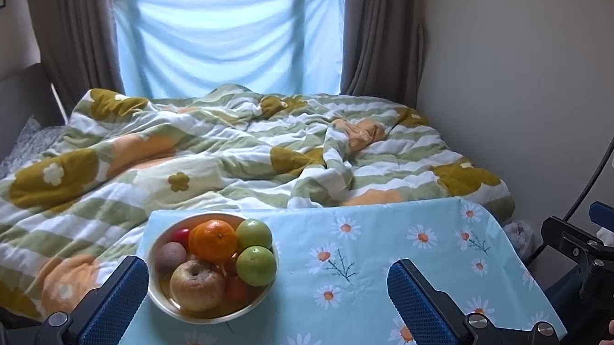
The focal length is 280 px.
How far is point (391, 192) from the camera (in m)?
0.802
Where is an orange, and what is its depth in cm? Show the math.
Position in the image: (213, 242)
Edges: (213, 219), (213, 262)
Apparent size = 262 − 219 = 43 px
True size ≈ 6.0 cm
Depth = focal length × true size ÷ apparent size = 280 × 6.0 ÷ 43 = 39.1 cm
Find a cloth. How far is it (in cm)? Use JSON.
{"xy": [382, 38], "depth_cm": 137.0}
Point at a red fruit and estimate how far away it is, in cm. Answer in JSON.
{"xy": [180, 236], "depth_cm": 45.0}
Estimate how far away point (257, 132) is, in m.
1.182
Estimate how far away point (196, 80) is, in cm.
156.3
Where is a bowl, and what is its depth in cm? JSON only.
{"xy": [226, 311], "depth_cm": 35.6}
